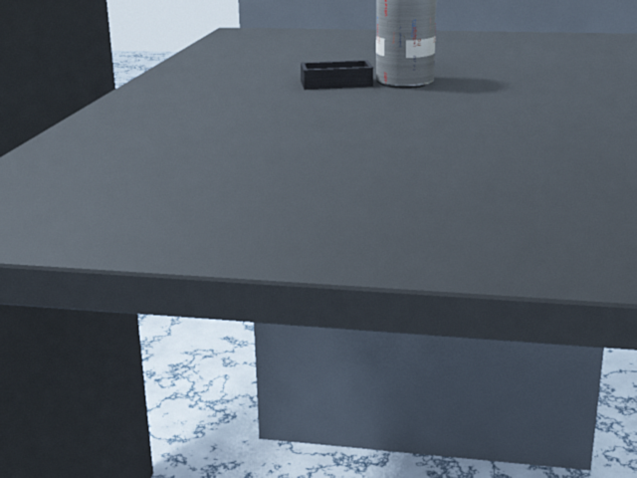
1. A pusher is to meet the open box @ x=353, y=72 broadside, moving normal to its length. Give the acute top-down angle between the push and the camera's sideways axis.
84°.
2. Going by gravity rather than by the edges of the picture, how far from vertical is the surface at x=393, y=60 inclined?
0°.
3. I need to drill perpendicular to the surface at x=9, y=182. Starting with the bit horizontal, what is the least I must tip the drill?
90°.
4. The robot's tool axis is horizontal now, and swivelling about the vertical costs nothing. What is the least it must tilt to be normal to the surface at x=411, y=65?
0°.
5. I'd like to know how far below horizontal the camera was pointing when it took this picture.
22°.
